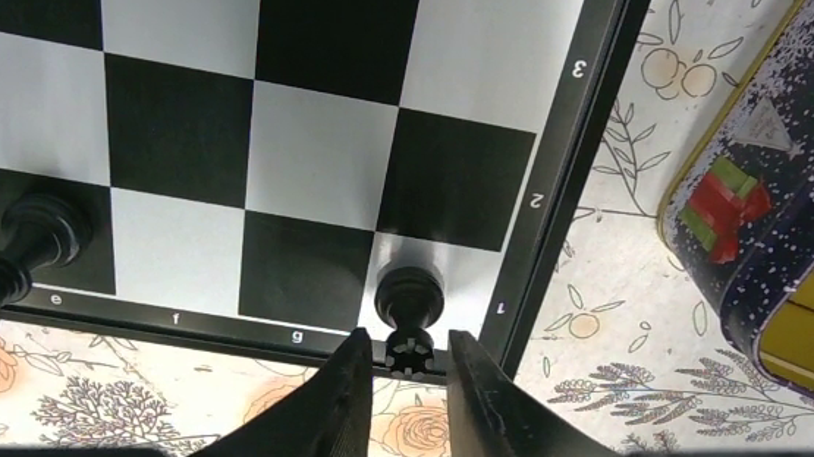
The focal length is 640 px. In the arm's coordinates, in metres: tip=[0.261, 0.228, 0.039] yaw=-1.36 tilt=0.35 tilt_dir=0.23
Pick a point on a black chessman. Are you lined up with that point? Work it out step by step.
Black chessman: pixel (49, 227)
Going straight down, the gripper lands at: (411, 342)
Error right in the image ~ -0.083 m
Error up in the image ~ 0.026 m
Image right, in the arm's axes = (cos(yaw), sin(yaw)) = (cos(-1.36), sin(-1.36)) = (0.209, -0.978)
Image up, in the arm's axes = (-sin(yaw), cos(yaw)) = (0.978, 0.209)
Move = error right * image right + error up * image up = -0.083 * (0.209, -0.978) + 0.026 * (0.978, 0.209) = (0.008, 0.087) m
New position = tip + move = (0.261, 0.228) + (0.008, 0.087) = (0.269, 0.315) m
Length of the move = sqrt(0.008**2 + 0.087**2) = 0.087 m
Lined up (within 0.02 m)? 0.087 >= 0.02, so no
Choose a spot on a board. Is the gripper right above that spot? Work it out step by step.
Board: pixel (298, 82)
Going straight down, the gripper lands at: (411, 342)
Error right in the image ~ -0.024 m
Error up in the image ~ 0.056 m
Image right, in the arm's axes = (cos(yaw), sin(yaw)) = (cos(-1.36), sin(-1.36)) = (0.209, -0.978)
Image up, in the arm's axes = (-sin(yaw), cos(yaw)) = (0.978, 0.209)
Move = error right * image right + error up * image up = -0.024 * (0.209, -0.978) + 0.056 * (0.978, 0.209) = (0.050, 0.035) m
New position = tip + move = (0.261, 0.228) + (0.050, 0.035) = (0.311, 0.263) m
Length of the move = sqrt(0.050**2 + 0.035**2) = 0.061 m
Lined up (within 0.02 m)? 0.061 >= 0.02, so no
